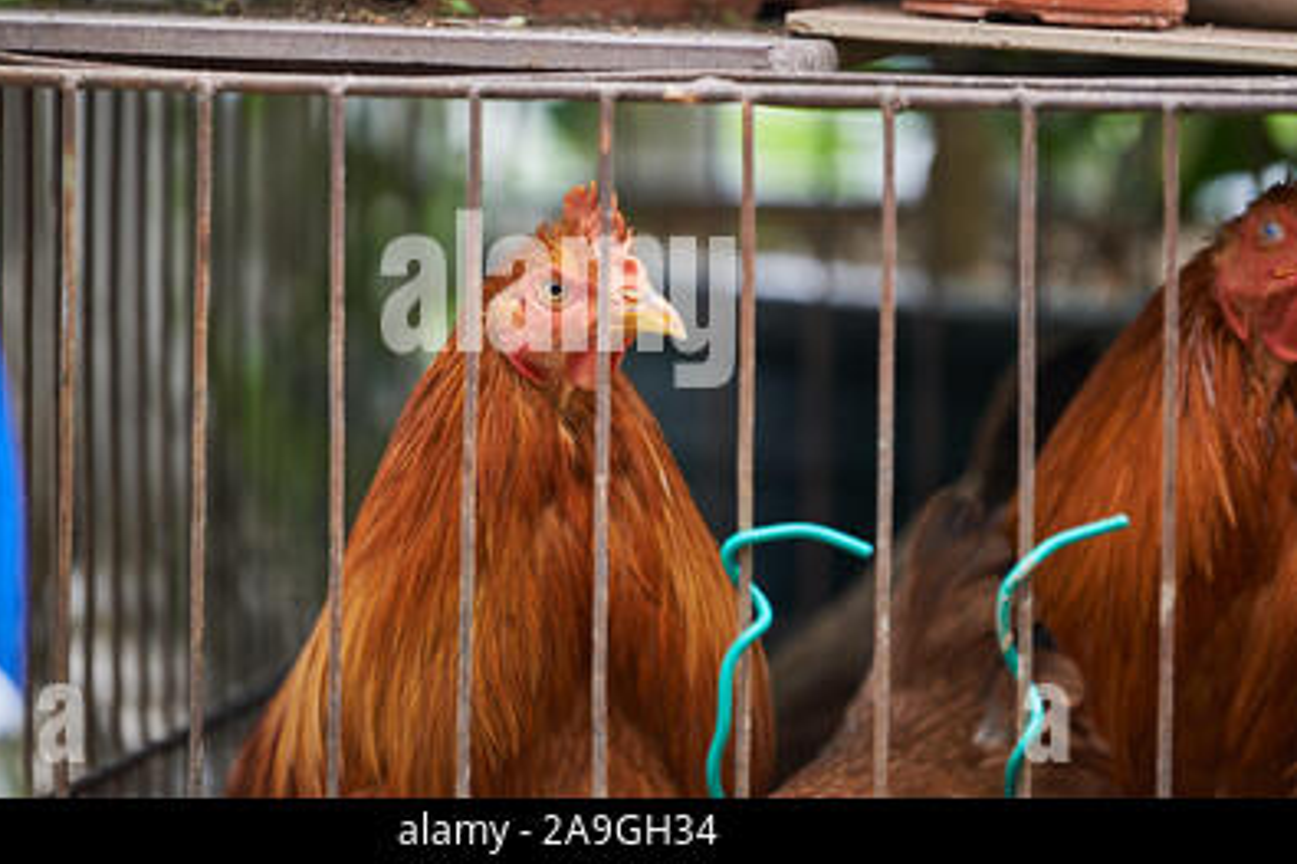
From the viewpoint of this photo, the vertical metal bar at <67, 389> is 125 centimetres away.
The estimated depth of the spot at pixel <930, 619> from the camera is 163 centimetres.
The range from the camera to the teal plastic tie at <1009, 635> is 129 centimetres.
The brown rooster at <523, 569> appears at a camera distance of 134 centimetres.
